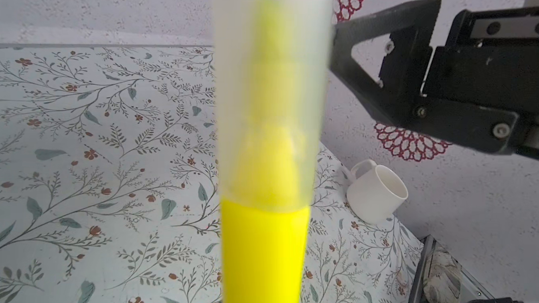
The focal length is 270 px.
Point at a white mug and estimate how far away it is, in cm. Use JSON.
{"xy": [377, 191], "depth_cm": 52.9}
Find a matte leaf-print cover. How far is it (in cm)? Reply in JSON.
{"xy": [59, 223], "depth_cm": 29.4}
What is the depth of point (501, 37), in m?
0.136
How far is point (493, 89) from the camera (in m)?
0.130
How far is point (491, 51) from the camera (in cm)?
13.1
